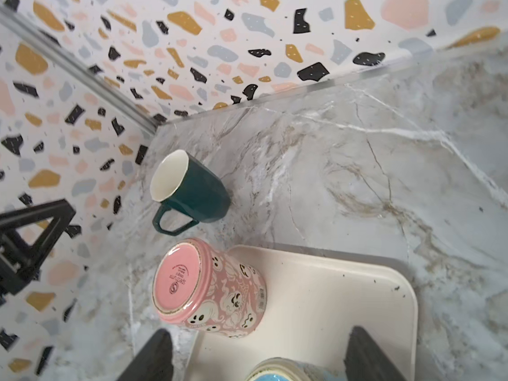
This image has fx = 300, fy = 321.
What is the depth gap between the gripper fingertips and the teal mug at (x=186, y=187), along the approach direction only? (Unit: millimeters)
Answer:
approximately 317 mm
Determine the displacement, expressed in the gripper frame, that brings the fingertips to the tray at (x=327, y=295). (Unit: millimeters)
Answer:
right: 80 mm; down: 185 mm; forward: 184 mm
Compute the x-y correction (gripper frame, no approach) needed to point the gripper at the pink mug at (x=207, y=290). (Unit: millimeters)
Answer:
left: 49 mm; down: 153 mm
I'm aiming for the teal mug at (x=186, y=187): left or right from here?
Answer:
left
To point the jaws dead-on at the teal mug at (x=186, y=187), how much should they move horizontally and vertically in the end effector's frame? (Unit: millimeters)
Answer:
left: 99 mm; down: 128 mm
